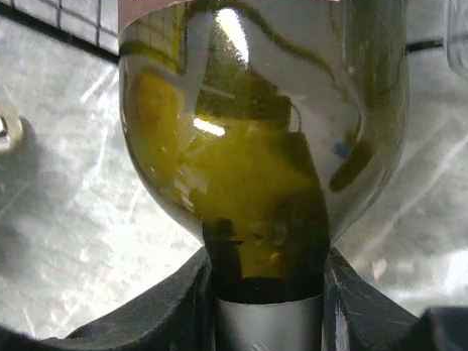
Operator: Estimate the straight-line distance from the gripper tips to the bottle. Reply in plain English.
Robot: 7.2 cm in a straight line.
